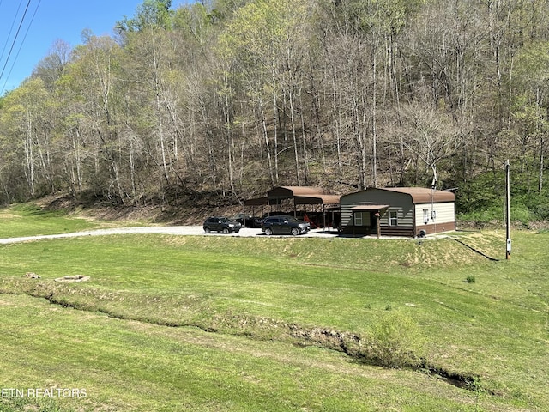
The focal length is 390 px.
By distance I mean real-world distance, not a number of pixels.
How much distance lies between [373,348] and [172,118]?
48.5 meters

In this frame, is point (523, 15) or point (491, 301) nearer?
point (491, 301)

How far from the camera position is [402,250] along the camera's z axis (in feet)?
88.8

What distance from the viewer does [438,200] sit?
33.3m

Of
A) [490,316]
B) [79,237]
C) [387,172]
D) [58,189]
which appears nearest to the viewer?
[490,316]

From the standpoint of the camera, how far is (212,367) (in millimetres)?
9227

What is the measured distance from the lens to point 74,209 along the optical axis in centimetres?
6656

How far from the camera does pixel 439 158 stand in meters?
41.9

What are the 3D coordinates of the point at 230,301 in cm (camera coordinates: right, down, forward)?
(-173, 374, 1509)

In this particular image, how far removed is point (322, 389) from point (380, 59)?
1914 inches

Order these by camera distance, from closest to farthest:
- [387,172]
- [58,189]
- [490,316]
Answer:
[490,316]
[387,172]
[58,189]

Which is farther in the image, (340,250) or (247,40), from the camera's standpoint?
(247,40)

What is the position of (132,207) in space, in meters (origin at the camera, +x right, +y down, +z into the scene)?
(-22.30, 0.20, 60.53)

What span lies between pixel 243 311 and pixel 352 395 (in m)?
6.65

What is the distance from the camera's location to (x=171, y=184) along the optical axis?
61219 millimetres

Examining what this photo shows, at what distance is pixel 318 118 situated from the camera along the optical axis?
57.0 meters

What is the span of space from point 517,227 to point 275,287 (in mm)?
26521

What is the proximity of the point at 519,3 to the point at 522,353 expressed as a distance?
166ft

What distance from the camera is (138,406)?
7055 mm

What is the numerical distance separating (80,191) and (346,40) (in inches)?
2116

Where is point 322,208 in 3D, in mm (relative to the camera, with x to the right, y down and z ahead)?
(5293, 234, 42094)

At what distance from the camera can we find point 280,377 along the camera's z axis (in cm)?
874

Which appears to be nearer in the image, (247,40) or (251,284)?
(251,284)
